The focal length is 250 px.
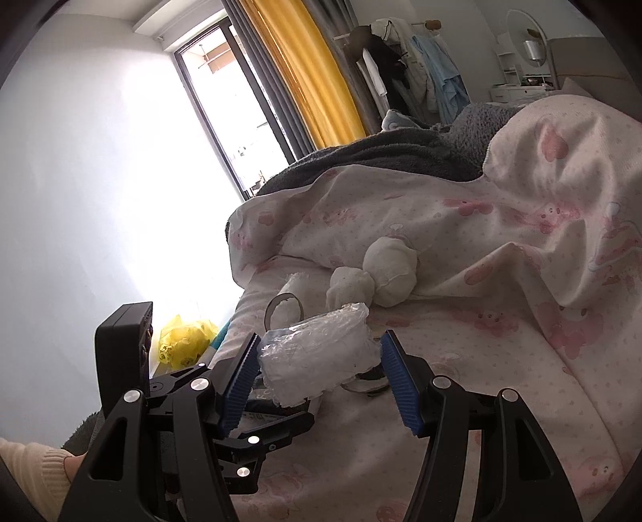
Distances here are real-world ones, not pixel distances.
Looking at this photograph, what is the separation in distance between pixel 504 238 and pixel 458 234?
5.4 cm

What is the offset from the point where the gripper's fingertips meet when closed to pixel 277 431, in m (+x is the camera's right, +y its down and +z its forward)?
(-0.029, 0.069, 0.007)

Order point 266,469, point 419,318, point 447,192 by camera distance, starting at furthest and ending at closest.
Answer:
1. point 447,192
2. point 419,318
3. point 266,469

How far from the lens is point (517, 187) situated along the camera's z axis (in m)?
0.17

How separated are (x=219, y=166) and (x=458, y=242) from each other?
243.0 cm

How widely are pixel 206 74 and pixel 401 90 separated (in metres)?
2.28

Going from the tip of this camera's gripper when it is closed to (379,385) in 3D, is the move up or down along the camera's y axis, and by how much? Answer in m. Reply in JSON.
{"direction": "down", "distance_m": 0.052}

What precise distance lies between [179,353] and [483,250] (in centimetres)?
118.9

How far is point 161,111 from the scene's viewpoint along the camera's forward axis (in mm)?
1363

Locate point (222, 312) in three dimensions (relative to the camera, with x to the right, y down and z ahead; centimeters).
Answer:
(-58.3, 25.0, 137.1)

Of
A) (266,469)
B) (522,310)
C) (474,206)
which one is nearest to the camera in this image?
(266,469)

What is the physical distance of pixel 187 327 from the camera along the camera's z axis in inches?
41.64

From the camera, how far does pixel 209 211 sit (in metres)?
1.83

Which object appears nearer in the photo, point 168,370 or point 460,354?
point 460,354

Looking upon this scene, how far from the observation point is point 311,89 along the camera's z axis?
1539mm

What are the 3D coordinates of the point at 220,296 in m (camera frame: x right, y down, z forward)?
(-0.667, 0.172, 1.557)

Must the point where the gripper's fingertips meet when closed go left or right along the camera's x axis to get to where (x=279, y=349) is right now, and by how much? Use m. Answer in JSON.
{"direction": "left", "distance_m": 0.021}

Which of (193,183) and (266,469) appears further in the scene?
(193,183)

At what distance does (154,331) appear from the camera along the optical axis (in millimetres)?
1050

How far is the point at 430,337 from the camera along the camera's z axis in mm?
211

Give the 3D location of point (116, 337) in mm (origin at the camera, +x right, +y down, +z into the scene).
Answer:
(-106, 35, 93)

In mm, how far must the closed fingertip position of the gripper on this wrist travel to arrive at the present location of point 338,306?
124

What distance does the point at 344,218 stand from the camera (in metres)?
0.34

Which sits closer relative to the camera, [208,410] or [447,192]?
[208,410]

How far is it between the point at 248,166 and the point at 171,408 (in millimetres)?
2891

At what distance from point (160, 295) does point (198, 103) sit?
195.2cm

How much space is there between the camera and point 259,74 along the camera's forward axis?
146.9 centimetres
